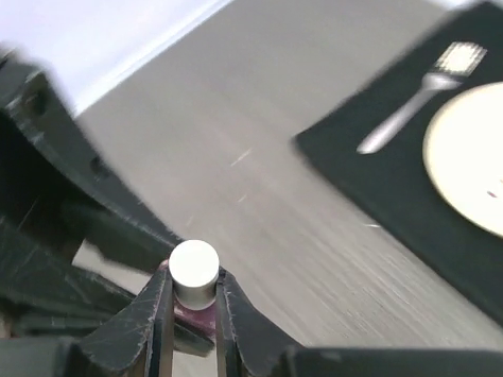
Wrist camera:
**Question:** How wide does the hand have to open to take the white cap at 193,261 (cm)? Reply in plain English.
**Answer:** From the image, the width of the white cap at 193,261 is estimated at 1.5 cm.

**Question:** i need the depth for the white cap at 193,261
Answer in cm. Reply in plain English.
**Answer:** The range from the camera to the white cap at 193,261 is 13.2 cm.

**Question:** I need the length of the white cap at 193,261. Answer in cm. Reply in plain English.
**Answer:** Lengthwise, the white cap at 193,261 comes in at around 2.4 cm.

